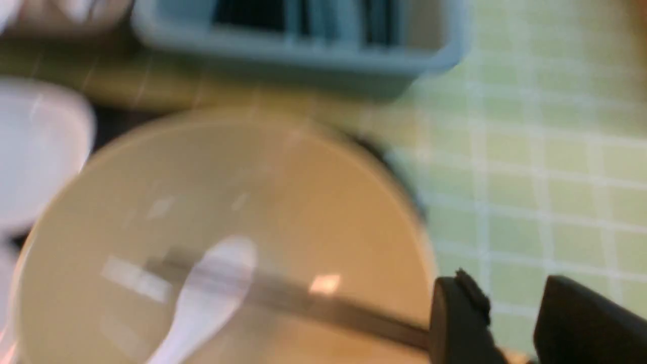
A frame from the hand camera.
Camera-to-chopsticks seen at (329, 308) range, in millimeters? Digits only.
291
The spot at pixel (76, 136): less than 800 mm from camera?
Yes
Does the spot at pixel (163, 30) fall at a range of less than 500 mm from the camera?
Yes
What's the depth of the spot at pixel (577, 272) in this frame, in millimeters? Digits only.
339
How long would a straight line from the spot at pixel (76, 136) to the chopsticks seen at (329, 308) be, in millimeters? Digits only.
225
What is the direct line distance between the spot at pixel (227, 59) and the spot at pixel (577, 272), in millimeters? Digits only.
307
